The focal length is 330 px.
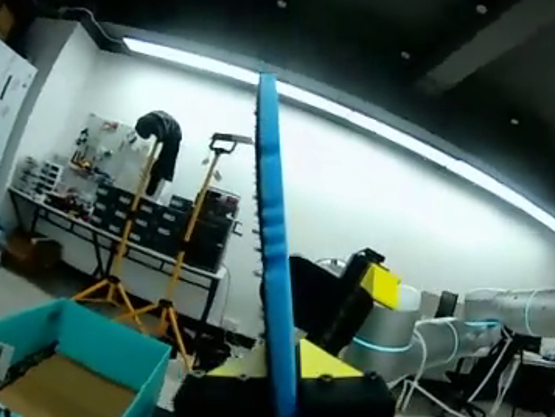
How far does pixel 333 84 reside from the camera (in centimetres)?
313.5

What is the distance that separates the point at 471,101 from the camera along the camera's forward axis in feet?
10.194

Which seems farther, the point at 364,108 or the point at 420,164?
the point at 420,164

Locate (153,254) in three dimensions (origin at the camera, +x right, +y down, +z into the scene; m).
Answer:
(-1.037, 0.373, 2.575)

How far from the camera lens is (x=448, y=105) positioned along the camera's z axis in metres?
3.155

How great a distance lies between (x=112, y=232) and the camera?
2613mm

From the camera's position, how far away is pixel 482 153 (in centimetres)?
316.9

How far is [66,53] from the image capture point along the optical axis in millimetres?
2691

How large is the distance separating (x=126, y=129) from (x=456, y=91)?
3573mm

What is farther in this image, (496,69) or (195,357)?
(496,69)

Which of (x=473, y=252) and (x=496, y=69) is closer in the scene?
(x=496, y=69)

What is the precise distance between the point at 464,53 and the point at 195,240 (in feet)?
9.303

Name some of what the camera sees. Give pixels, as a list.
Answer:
- insole (272,311)

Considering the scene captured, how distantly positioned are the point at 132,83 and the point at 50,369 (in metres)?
3.425

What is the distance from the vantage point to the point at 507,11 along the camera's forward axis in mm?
1551

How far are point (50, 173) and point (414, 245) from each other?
3.918 meters

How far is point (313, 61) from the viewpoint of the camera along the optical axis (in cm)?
312.5

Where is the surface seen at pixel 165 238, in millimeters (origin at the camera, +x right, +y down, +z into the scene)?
(-958, 252, 2685)
